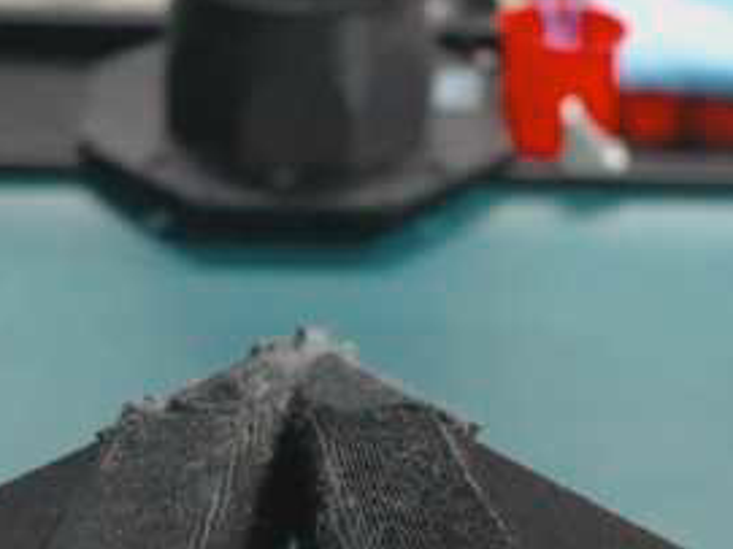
What's the distance from my viewpoint to the spot at 190,187? Report lengths in cm. Round it. Digits only.
73
What's the distance to the spot at 160,331 from the camera position? Report lengths in cm. Round it. Digits only.
66
Check whether the distance from the camera to the spot at 177,271 exceeds 140 centimeters. True or false?
false
What's the camera's distance to the spot at 274,9? Report lengths in cm. Round it. Digits only.
68
Estimate depth: the spot at 342,160. Report lengths in cm. Round it. Digits only.
72
If I'm looking through this camera, how far away is the spot at 696,201? Report lengths in cm. Round it. Digits only.
79
